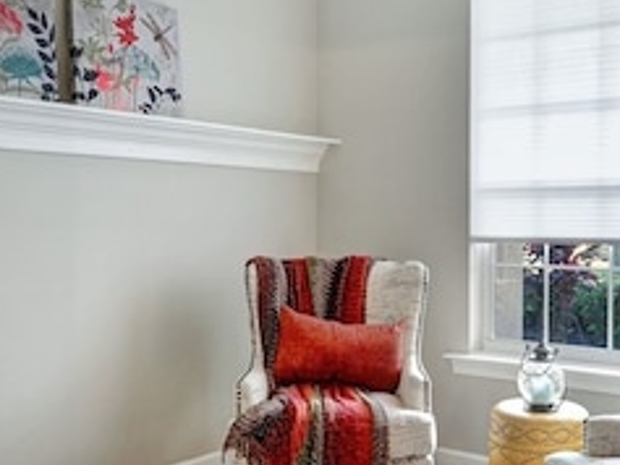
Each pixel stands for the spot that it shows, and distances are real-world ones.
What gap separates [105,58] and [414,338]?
1.73 m

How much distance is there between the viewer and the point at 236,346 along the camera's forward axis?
403cm

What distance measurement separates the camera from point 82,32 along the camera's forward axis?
3418 millimetres

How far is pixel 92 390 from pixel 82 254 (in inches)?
22.3

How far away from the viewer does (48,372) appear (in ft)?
11.1

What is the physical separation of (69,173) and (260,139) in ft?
3.11

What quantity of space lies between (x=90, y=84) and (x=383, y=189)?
4.82ft

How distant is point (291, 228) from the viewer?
14.1 ft

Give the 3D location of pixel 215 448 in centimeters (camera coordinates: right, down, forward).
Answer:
(-42, 103, 396)

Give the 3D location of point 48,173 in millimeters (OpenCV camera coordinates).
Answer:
(-995, -232, 3367)

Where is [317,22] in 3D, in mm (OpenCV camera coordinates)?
(67, -1144, 4401)

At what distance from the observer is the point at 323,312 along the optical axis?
3608 mm

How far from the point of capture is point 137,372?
145 inches

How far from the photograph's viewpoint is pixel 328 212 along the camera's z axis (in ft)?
14.3

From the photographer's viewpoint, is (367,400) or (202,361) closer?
(367,400)

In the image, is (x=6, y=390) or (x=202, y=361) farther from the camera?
(x=202, y=361)

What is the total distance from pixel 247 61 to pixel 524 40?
1377 millimetres

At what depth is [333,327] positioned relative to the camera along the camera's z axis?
342 cm

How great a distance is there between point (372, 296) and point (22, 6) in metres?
1.80

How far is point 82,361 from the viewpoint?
3485 millimetres
